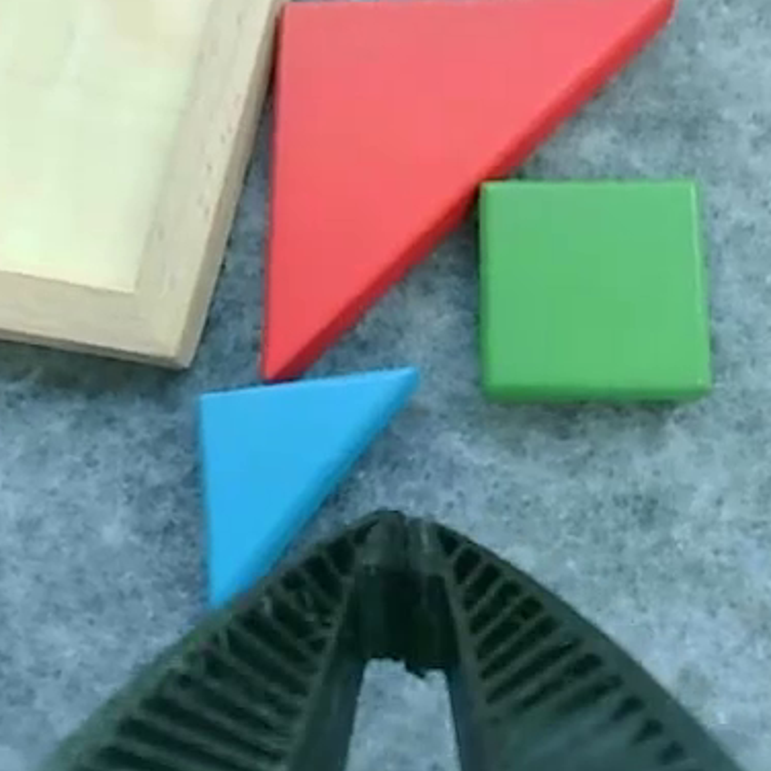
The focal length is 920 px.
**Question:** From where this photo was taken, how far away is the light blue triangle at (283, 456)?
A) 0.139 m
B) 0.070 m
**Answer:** A) 0.139 m

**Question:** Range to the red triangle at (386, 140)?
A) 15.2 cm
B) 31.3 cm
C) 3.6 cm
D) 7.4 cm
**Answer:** A) 15.2 cm

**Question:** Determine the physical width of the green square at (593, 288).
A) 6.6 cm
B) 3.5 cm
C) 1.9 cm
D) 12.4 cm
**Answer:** B) 3.5 cm

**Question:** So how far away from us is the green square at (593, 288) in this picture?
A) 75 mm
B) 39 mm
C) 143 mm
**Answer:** C) 143 mm

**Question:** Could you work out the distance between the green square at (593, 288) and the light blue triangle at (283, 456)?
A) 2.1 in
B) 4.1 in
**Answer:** A) 2.1 in

